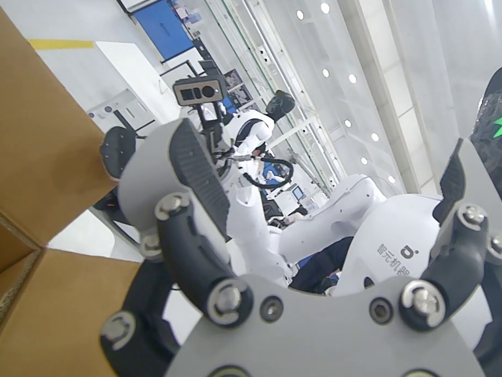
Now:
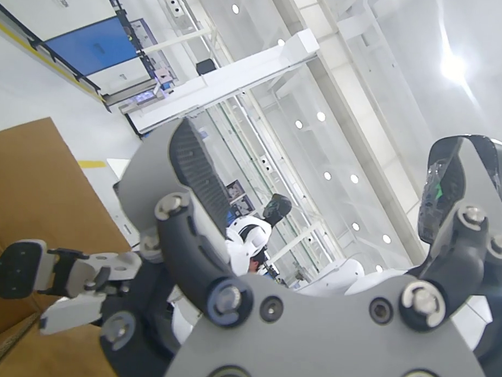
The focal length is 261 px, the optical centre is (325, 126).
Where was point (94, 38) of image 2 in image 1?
out of view
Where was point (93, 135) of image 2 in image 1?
[76, 12]
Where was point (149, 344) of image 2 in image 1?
on the gripper
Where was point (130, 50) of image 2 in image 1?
out of view
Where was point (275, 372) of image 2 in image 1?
on the gripper
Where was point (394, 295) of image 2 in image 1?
on the gripper
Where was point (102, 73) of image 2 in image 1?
out of view
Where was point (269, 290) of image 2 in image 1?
on the gripper
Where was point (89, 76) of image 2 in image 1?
out of view
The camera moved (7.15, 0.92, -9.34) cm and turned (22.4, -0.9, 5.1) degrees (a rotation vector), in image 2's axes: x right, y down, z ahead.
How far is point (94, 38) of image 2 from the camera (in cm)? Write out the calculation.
Same point in image 1: out of view, so can't triangulate
Depth ~ 328.9 cm
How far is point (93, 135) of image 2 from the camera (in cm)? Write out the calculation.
Same point in image 1: (76, 12)
Lens distortion: too large to triangulate
Depth ~ 336.4 cm
